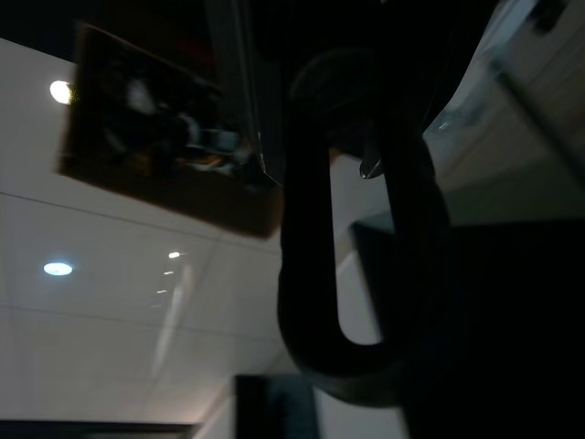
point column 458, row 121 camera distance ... 831 mm
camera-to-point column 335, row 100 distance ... 68 mm
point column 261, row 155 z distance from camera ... 72 mm
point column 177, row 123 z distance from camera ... 622 mm
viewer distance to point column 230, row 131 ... 637 mm
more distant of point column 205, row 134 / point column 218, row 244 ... point column 218, row 244
